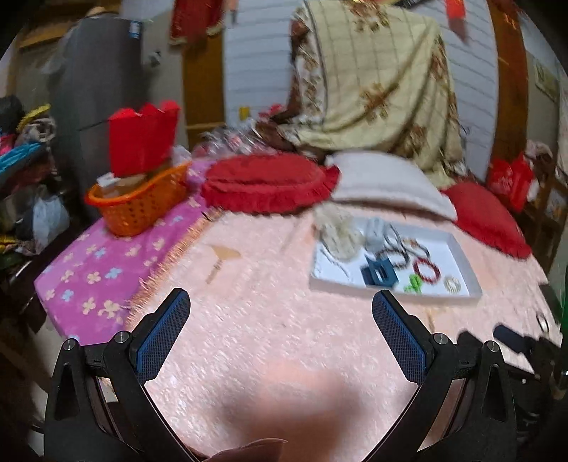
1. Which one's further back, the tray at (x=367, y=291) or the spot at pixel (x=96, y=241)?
The spot at pixel (x=96, y=241).
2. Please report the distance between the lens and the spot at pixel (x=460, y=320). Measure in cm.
25.8 cm.
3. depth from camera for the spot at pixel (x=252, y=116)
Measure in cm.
121.5 cm.
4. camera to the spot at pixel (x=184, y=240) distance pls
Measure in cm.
44.9 cm.
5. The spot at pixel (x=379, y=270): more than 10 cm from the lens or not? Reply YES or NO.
YES.
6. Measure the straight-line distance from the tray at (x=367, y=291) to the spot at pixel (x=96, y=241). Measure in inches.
25.9 in.
